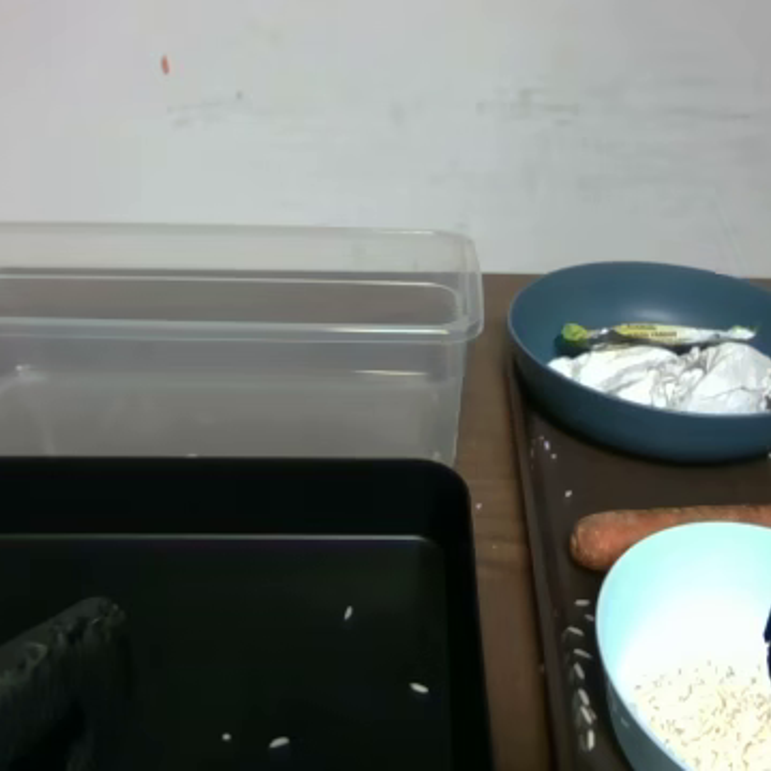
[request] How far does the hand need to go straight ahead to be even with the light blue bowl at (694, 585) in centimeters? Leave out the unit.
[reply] 13.5
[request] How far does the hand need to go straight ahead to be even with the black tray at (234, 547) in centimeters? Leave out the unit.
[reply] 19.2
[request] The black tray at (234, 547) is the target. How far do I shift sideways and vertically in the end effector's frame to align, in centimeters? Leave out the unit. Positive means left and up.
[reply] (+10.0, -14.1)
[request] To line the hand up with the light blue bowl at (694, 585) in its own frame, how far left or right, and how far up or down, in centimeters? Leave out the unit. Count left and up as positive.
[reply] (-9.6, -11.4)
